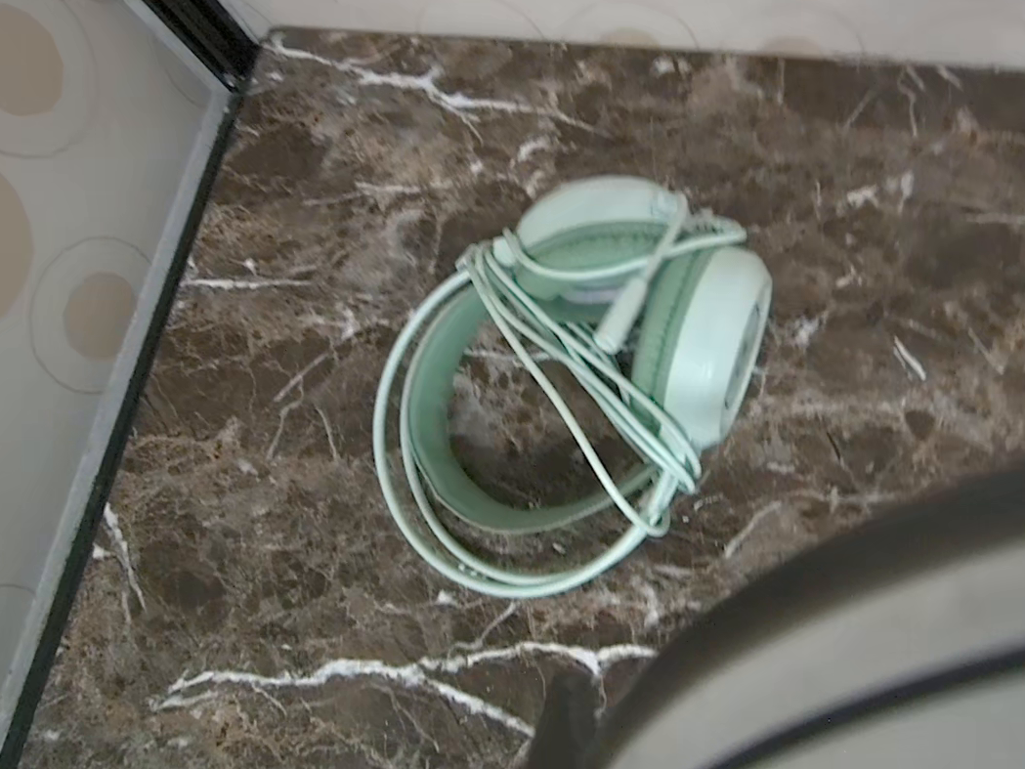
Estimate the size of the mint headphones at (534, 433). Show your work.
True span ≈ 23.3 cm
Endpoints: (453, 580), (670, 192)
Apparent span = √((670 - 453)² + (580 - 192)²) = 445 px
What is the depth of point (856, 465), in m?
0.366
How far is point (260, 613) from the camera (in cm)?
38.0
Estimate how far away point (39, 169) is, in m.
0.410
